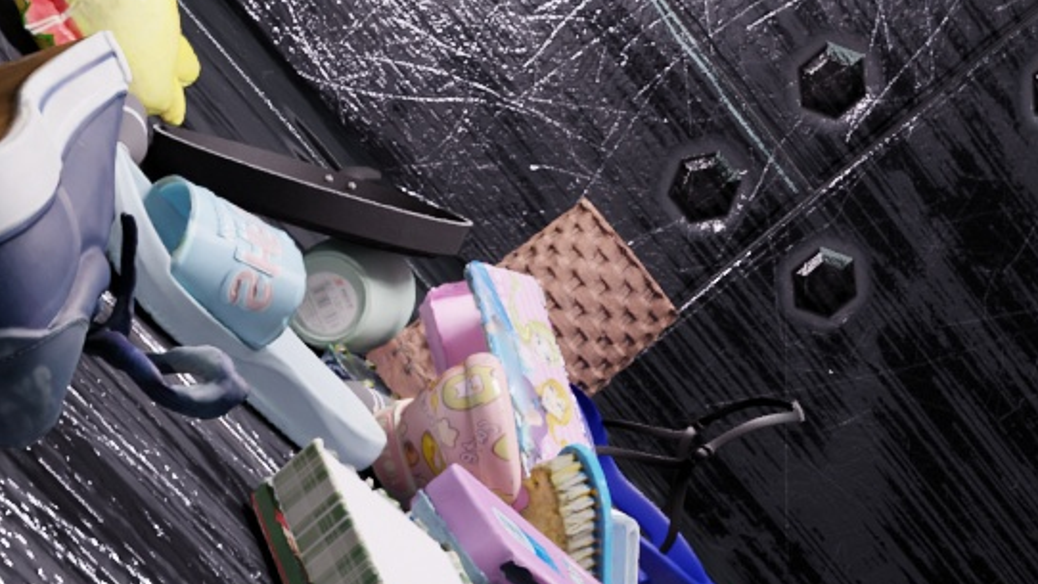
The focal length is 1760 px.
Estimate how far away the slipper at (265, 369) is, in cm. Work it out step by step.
Edges: (115, 182), (376, 458)
Actual size parallel to the image plane ~ 20.4 cm
Size in the image = sqrt((376 - 115)**2 + (458 - 182)**2) = 380 px
Depth = focal length * actual size / size in the image = 1760 * 20.4 / 380 = 94.5 cm
